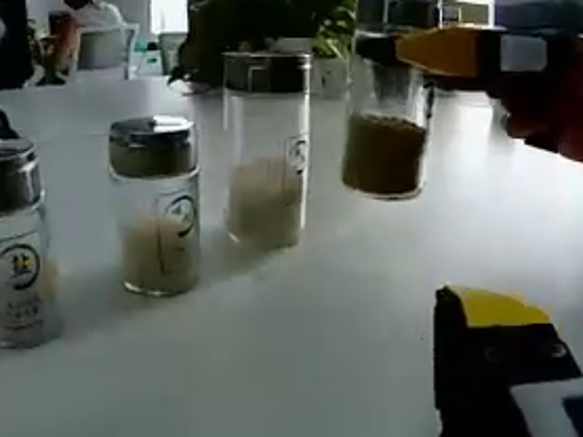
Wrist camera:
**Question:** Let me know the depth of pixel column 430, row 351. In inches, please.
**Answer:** about 7.6 inches

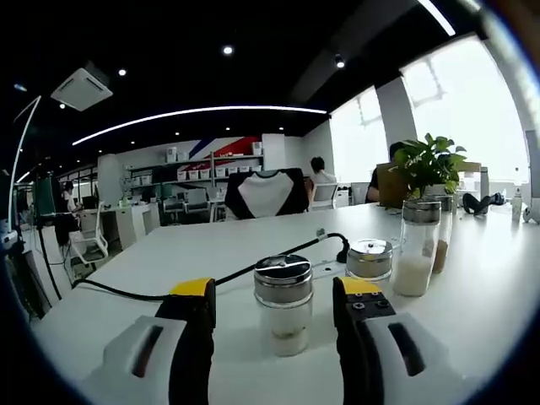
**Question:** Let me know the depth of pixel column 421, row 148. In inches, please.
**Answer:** about 22.2 inches

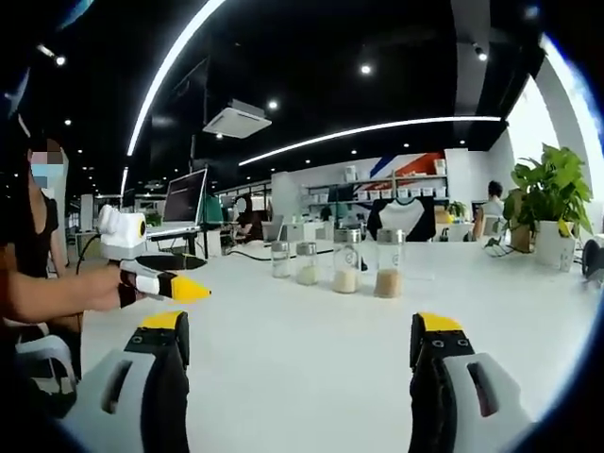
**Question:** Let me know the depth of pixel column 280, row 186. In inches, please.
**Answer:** about 238.9 inches

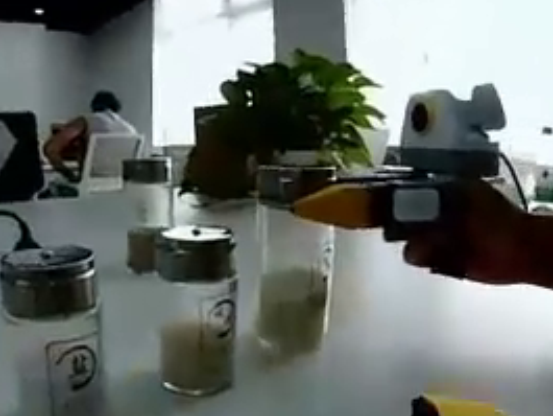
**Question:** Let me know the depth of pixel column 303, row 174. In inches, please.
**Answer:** about 11.0 inches

